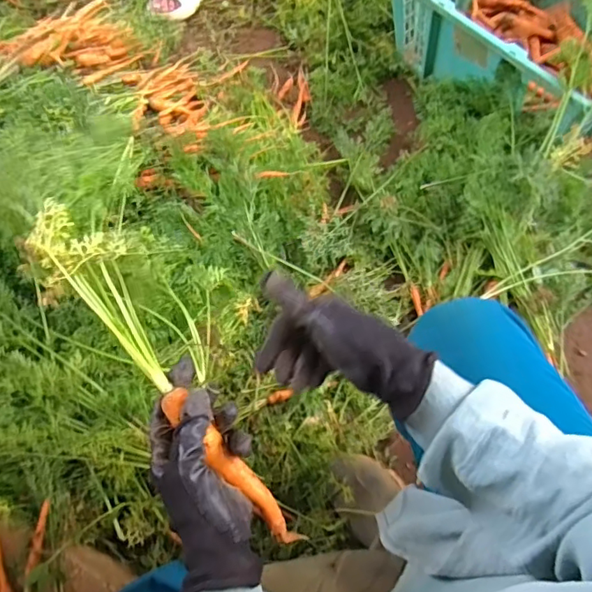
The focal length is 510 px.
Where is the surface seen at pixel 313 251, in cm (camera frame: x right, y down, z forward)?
(2.8, -7.2, 82.5)

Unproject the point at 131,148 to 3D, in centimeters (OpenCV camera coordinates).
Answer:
(-25.8, -23.1, 79.7)

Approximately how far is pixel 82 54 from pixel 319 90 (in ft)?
1.511

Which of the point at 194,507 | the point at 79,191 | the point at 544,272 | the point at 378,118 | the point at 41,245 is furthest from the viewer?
the point at 378,118

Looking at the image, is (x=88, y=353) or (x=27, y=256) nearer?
(x=27, y=256)

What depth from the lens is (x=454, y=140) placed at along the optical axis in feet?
2.998

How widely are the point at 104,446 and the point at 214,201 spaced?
1.233ft

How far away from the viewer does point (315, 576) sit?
1.756 feet

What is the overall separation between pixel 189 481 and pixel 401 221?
0.598 m

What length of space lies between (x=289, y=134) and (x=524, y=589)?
2.630 feet

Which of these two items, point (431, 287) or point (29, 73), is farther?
point (29, 73)

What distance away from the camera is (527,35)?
1034 mm

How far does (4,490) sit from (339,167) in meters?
0.737

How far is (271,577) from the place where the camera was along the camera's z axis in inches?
20.82

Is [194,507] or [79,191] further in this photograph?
[79,191]

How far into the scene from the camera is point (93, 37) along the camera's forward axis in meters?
0.981

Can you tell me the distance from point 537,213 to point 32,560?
86.8cm

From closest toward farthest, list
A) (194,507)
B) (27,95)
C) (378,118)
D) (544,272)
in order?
(194,507), (544,272), (27,95), (378,118)

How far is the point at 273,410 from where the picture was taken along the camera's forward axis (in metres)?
0.757

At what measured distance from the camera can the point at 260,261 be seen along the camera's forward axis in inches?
30.66

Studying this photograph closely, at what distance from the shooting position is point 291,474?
73.0 centimetres

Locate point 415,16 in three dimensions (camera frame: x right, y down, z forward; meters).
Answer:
(0.239, -0.558, 1.016)

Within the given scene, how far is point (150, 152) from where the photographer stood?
0.785 meters
